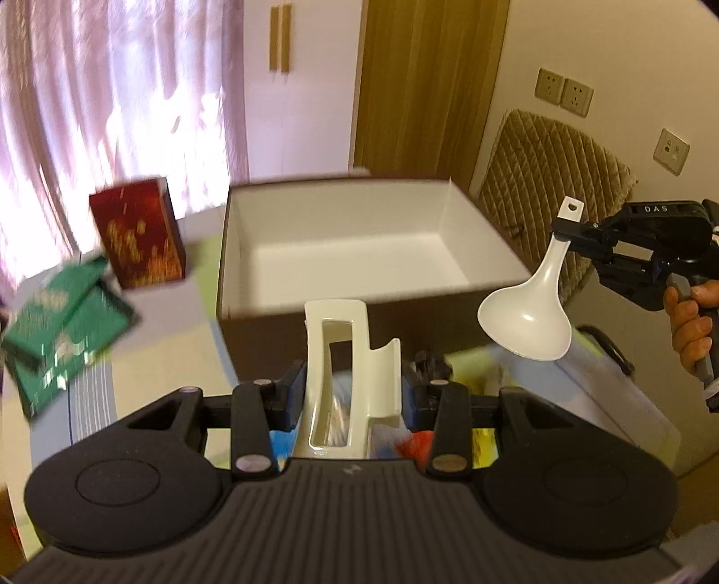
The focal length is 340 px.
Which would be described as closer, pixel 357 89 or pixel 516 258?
pixel 516 258

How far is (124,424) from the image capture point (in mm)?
65

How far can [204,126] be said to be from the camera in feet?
3.917

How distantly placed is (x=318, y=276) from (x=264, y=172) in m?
0.971

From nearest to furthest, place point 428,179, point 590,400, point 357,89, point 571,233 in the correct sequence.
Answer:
point 571,233, point 590,400, point 428,179, point 357,89

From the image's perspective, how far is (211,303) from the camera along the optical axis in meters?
0.421

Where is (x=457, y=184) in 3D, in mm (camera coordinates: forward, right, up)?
(489, 166, 158)

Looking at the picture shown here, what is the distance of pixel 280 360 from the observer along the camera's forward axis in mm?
320

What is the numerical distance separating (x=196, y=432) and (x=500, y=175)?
992mm

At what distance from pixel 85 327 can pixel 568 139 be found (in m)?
1.053

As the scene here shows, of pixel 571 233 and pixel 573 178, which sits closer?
pixel 571 233

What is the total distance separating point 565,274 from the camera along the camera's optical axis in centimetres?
76.6

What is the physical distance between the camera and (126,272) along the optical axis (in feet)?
1.287

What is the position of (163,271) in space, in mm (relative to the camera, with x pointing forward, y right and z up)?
(417, -264, 20)

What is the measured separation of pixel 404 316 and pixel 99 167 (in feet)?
4.409

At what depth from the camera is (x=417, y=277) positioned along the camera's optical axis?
0.486 meters

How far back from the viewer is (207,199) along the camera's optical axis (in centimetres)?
143.9

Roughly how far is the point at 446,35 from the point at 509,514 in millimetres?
881

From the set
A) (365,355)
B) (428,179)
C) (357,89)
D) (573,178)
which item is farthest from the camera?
(573,178)

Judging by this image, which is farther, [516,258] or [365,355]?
[516,258]

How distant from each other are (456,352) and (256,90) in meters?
1.139

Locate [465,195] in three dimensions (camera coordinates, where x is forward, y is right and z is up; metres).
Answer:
(0.466, 0.170, 0.134)

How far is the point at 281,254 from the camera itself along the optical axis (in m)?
0.502
